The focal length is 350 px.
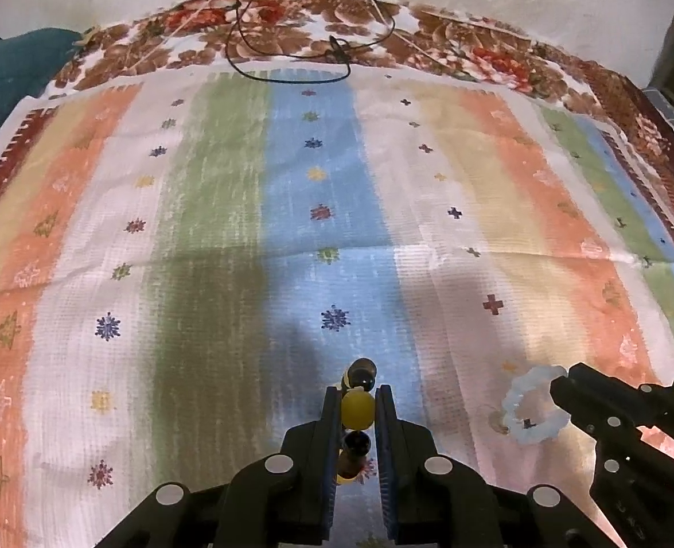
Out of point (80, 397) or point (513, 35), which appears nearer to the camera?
point (80, 397)

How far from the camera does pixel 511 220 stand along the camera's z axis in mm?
368

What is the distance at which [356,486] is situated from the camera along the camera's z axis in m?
0.20

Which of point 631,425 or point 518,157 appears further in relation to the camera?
point 518,157

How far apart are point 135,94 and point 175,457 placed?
533 mm

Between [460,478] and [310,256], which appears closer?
[460,478]

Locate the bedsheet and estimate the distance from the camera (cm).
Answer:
[237,221], 32.2 cm

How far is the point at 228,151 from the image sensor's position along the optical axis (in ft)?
1.25

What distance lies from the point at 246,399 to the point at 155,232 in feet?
0.61

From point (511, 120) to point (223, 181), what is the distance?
1.605 feet

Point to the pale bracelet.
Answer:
(532, 414)

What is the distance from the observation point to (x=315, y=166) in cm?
38.0

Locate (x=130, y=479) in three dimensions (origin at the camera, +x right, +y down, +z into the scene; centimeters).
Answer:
(-14.5, 13.5, 18.1)

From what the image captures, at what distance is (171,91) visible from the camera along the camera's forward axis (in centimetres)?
45.5

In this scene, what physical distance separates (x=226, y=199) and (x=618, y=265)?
1.601 ft

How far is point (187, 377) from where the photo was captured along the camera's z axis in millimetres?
233

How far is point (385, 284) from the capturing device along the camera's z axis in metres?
0.30

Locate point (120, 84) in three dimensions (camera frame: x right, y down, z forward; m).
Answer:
(-0.386, -0.348, 0.474)

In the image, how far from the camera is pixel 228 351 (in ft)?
0.82
